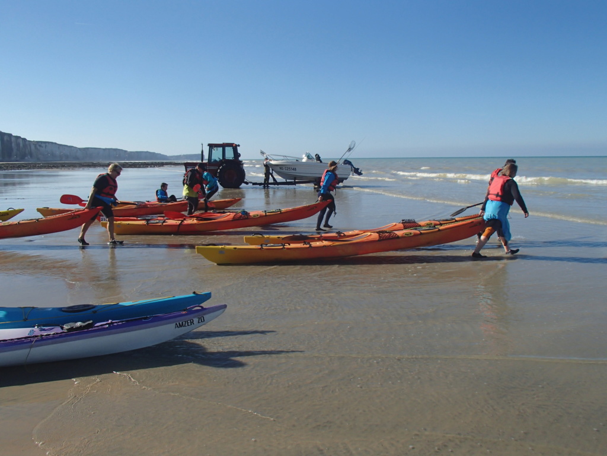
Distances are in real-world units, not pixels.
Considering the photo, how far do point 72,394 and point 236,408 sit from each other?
1118 millimetres

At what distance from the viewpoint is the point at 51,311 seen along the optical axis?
368 cm

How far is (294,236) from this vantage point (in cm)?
709

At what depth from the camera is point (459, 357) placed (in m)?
3.47

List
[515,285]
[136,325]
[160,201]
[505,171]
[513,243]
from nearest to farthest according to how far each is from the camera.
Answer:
[136,325], [515,285], [505,171], [513,243], [160,201]

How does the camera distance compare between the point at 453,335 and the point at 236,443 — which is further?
the point at 453,335

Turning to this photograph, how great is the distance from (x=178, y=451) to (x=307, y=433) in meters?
0.70

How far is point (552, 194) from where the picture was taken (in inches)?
686

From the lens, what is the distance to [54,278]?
5988 millimetres

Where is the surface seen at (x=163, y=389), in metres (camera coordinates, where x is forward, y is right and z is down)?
(3.06, -0.93, 1.07)

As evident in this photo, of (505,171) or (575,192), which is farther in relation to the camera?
(575,192)

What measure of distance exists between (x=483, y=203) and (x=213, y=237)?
16.4 ft

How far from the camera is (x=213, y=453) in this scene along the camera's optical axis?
243 cm

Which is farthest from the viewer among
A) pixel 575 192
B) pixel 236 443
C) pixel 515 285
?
pixel 575 192

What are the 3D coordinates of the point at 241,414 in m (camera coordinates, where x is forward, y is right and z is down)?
(2.77, -0.37, 1.12)

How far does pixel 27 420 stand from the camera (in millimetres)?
2738

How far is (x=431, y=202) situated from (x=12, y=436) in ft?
46.9

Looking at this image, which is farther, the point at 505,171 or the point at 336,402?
the point at 505,171

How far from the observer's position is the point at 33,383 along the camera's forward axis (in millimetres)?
3172

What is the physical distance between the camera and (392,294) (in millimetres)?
5102

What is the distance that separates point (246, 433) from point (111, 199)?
667 cm

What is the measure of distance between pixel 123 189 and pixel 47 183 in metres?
5.78

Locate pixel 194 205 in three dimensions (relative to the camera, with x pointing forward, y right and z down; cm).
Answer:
(1068, -252, -53)
